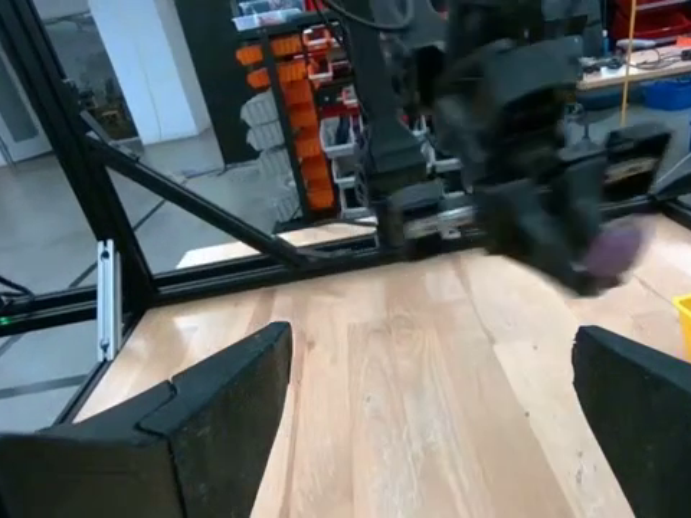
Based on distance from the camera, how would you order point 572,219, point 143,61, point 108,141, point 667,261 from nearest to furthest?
point 572,219 → point 667,261 → point 108,141 → point 143,61

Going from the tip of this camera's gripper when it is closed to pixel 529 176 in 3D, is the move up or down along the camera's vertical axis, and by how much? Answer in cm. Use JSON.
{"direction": "up", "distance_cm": 7.1}

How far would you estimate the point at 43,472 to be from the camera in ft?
0.135

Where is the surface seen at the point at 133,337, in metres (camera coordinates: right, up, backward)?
(-0.262, -0.098, -0.595)

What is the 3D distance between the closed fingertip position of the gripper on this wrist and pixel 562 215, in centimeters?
19.6

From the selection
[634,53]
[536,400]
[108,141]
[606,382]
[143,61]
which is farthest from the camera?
[143,61]

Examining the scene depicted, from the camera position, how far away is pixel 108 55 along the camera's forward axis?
499.5cm

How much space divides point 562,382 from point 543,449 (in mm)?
75

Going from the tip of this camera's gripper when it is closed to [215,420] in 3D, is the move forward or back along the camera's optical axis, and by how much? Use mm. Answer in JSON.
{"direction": "back", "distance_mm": 38}

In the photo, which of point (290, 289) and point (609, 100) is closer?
point (290, 289)

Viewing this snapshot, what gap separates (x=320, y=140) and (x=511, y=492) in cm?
225.4

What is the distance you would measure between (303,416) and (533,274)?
31.1 centimetres

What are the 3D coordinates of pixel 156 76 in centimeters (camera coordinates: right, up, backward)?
(-198.8, 192.8, -505.5)

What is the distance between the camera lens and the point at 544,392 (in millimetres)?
372

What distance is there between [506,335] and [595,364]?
0.378m

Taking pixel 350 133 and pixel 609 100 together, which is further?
pixel 609 100

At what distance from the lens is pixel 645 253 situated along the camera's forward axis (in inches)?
20.51

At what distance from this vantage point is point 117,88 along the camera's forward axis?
5.162 metres

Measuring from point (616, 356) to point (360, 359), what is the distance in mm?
392

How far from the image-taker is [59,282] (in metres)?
2.860

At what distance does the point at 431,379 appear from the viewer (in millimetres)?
417

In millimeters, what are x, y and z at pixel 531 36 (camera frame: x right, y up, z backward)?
(113, 134, -270)

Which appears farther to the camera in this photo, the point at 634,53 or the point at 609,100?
the point at 609,100

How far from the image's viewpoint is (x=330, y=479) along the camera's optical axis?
34.6 cm

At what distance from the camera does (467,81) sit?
29.5 centimetres

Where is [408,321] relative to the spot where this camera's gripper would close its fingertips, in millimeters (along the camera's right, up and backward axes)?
(50, -50, -396)

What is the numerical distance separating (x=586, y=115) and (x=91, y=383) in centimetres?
331.3
